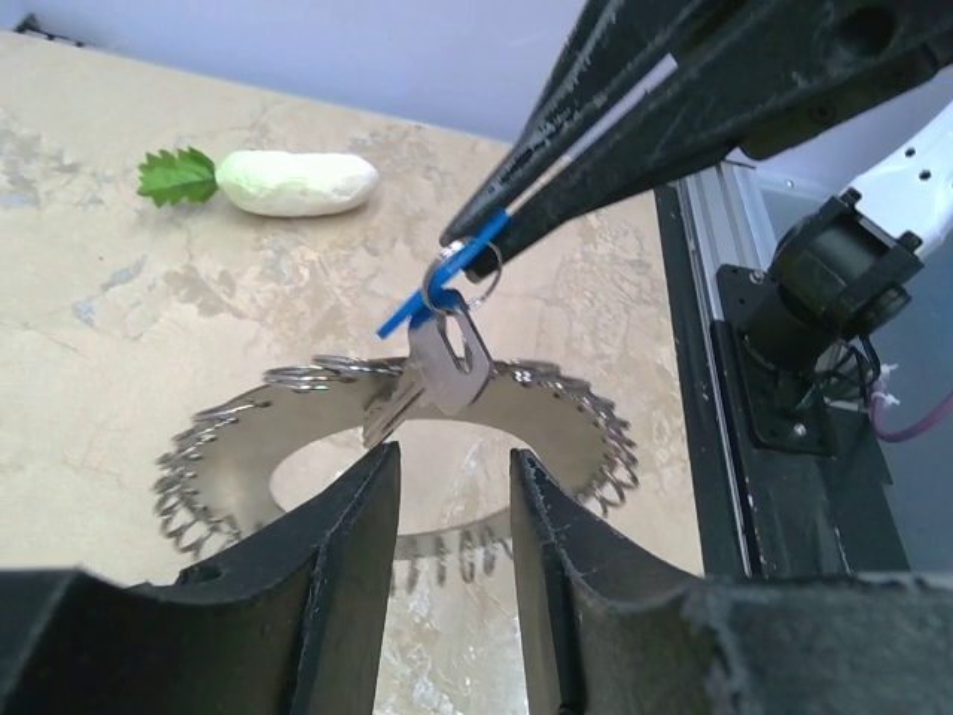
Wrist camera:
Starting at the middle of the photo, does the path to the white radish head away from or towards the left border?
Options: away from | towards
towards
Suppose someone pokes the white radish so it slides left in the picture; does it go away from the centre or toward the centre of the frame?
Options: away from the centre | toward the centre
away from the centre
